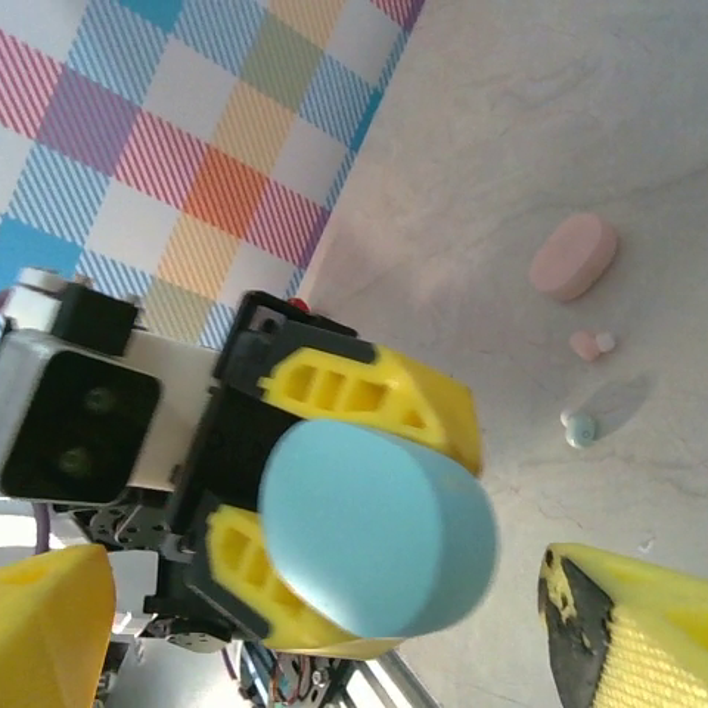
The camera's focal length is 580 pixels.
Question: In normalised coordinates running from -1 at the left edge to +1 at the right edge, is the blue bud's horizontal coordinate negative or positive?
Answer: positive

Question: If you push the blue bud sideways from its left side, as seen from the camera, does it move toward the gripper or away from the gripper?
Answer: away from the gripper

